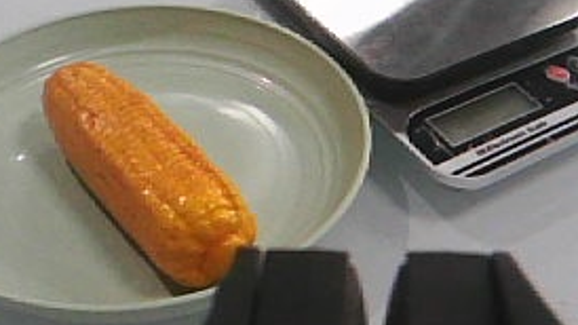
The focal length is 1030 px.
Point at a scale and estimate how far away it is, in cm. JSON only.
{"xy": [471, 49], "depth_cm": 49.2}
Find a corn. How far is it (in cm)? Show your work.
Pixel: (161, 190)
Opposite edges: (105, 206), (185, 131)
Apparent span = sqrt((185 - 105)^2 + (206 - 131)^2) = 110 px
Physical span: about 4.3 cm
Distance = focal length * physical span / apparent span = 1030 * 4.3 / 110 = 40.3 cm
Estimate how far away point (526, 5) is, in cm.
52.7
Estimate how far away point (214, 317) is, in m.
0.097
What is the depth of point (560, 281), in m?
0.429
